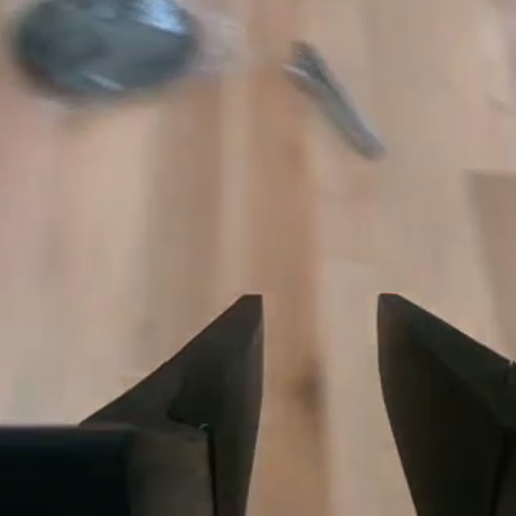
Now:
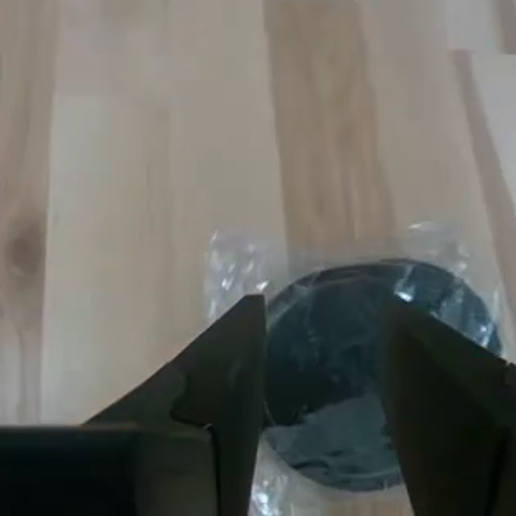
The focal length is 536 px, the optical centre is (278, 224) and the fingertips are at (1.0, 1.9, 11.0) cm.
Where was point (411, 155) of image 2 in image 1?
out of view
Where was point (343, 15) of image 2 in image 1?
out of view
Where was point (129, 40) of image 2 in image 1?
[368, 215]
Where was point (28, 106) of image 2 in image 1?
[303, 270]
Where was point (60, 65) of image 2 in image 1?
[322, 236]
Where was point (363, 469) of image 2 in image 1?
out of view
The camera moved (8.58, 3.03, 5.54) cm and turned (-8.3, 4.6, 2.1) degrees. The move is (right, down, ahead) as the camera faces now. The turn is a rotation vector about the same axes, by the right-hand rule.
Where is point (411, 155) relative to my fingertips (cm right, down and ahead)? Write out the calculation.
Same point in image 1: out of view, so can't triangulate
Depth ~ 23.1 cm
Right of the camera = (x - centre x) * depth / focal length = (411 - 278) * 23.1 / 536 = 5.7 cm
Down from the camera = (y - centre y) * depth / focal length = (155 - 224) * 23.1 / 536 = -3.0 cm
From the fingertips = (right, down, depth) - fingertips = (5.7, -3.0, 23.1) - (1.0, 1.9, 11.0) = (4.7, -4.9, 12.1) cm
Between the fingers? no
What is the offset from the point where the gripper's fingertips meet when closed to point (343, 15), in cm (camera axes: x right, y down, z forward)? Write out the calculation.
Same point in image 1: out of view, so can't triangulate
Depth ~ 24.8 cm
Right of the camera = (x - centre x) * depth / focal length = (343 - 278) * 24.8 / 536 = 3.0 cm
Down from the camera = (y - centre y) * depth / focal length = (15 - 224) * 24.8 / 536 = -9.7 cm
From the fingertips = (right, down, depth) - fingertips = (3.0, -9.7, 24.8) - (1.0, 1.9, 11.0) = (2.0, -11.6, 13.8) cm
Between the fingers? no
